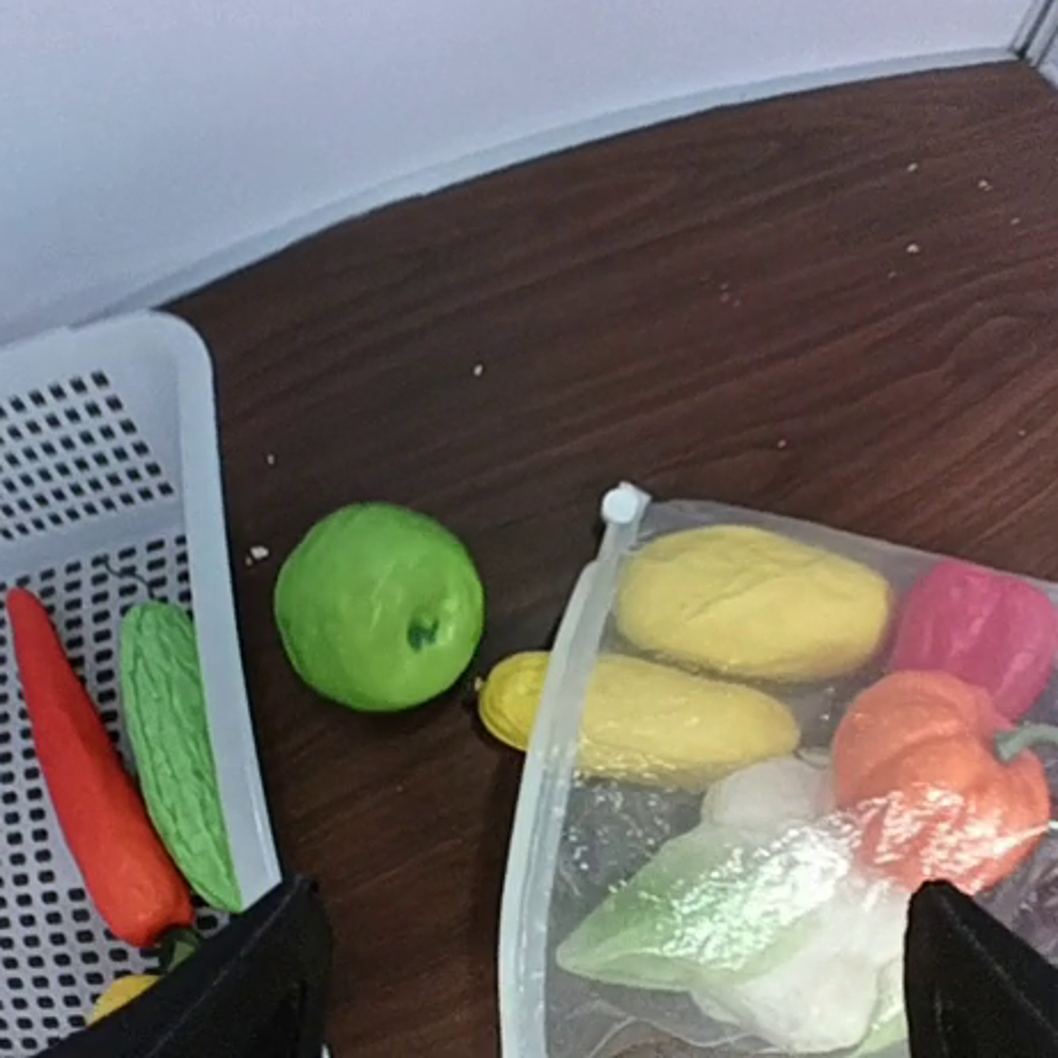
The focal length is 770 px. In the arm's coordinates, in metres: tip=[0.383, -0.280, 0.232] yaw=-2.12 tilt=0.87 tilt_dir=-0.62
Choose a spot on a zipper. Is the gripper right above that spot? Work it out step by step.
Zipper: pixel (538, 841)
Going straight down, the gripper lands at: (581, 898)
Error right in the image ≈ -0.014 m
Error up in the image ≈ 0.017 m
Image right, in the arm's axes = (cos(yaw), sin(yaw)) = (cos(-2.12), sin(-2.12)) = (-0.522, -0.853)
Image up, in the arm's axes = (-sin(yaw), cos(yaw)) = (0.853, -0.522)
Move = error right * image right + error up * image up = -0.014 * (-0.522, -0.853) + 0.017 * (0.853, -0.522) = (0.022, 0.003) m
Target = tip + move = (0.383, -0.280) + (0.022, 0.003) = (0.405, -0.277) m
Distance to move = sqrt(0.022^2 + 0.003^2) = 0.022 m
Lined up (within 0.02 m)? 0.022 >= 0.02, so no
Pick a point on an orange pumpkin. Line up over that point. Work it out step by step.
Orange pumpkin: pixel (935, 772)
Going straight down, the gripper lands at: (581, 898)
Error right in the image ≈ 0.103 m
Error up in the image ≈ 0.033 m
Image right, in the arm's axes = (cos(yaw), sin(yaw)) = (cos(-2.12), sin(-2.12)) = (-0.522, -0.853)
Image up, in the arm's axes = (-sin(yaw), cos(yaw)) = (0.853, -0.522)
Move = error right * image right + error up * image up = 0.103 * (-0.522, -0.853) + 0.033 * (0.853, -0.522) = (-0.026, -0.105) m
Target = tip + move = (0.383, -0.280) + (-0.026, -0.105) = (0.357, -0.385) m
Distance to move = sqrt((-0.026)^2 + (-0.105)^2) = 0.108 m
Lined up before the move (within 0.02 m)? 0.108 >= 0.02, so no
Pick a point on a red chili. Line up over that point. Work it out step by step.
Red chili: pixel (86, 772)
Going straight down, the gripper lands at: (581, 898)
Error right in the image ≈ -0.196 m
Error up in the image ≈ 0.028 m
Image right, in the arm's axes = (cos(yaw), sin(yaw)) = (cos(-2.12), sin(-2.12)) = (-0.522, -0.853)
Image up, in the arm's axes = (-sin(yaw), cos(yaw)) = (0.853, -0.522)
Move = error right * image right + error up * image up = -0.196 * (-0.522, -0.853) + 0.028 * (0.853, -0.522) = (0.126, 0.153) m
Target = tip + move = (0.383, -0.280) + (0.126, 0.153) = (0.509, -0.127) m
Distance to move = sqrt(0.126^2 + 0.153^2) = 0.198 m
Lined up before the move (within 0.02 m)? 0.198 >= 0.02, so no
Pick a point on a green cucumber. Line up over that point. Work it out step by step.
Green cucumber: pixel (173, 749)
Going straight down, the gripper lands at: (581, 898)
Error right in the image ≈ -0.152 m
Error up in the image ≈ 0.040 m
Image right, in the arm's axes = (cos(yaw), sin(yaw)) = (cos(-2.12), sin(-2.12)) = (-0.522, -0.853)
Image up, in the arm's axes = (-sin(yaw), cos(yaw)) = (0.853, -0.522)
Move = error right * image right + error up * image up = -0.152 * (-0.522, -0.853) + 0.040 * (0.853, -0.522) = (0.113, 0.109) m
Target = tip + move = (0.383, -0.280) + (0.113, 0.109) = (0.496, -0.171) m
Distance to move = sqrt(0.113^2 + 0.109^2) = 0.157 m
Lined up before the move (within 0.02 m)? 0.157 >= 0.02, so no
